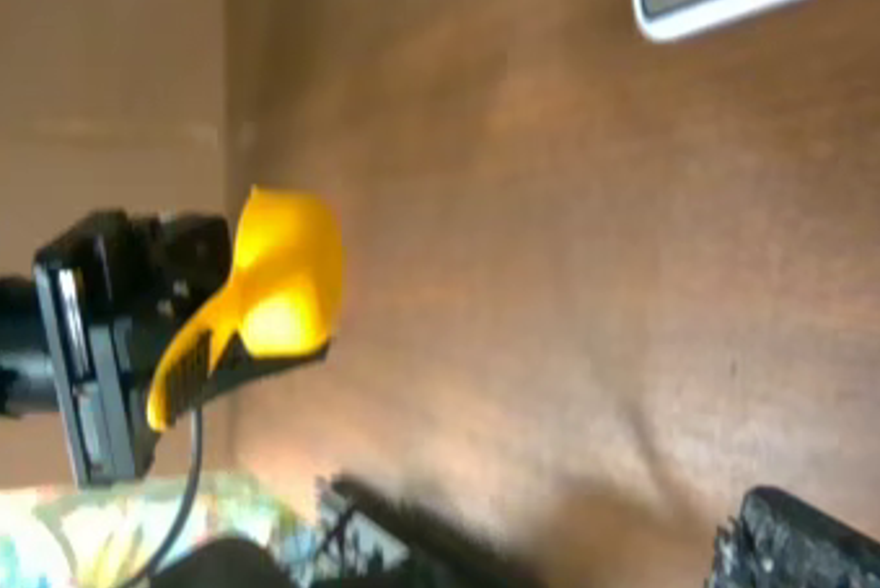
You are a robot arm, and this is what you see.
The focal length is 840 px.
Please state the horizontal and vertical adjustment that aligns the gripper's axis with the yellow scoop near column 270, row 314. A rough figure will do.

left: 2 centimeters, then down: 9 centimeters

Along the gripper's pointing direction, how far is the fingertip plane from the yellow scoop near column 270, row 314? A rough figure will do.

around 19 centimeters

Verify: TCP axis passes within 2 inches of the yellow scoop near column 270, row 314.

nope

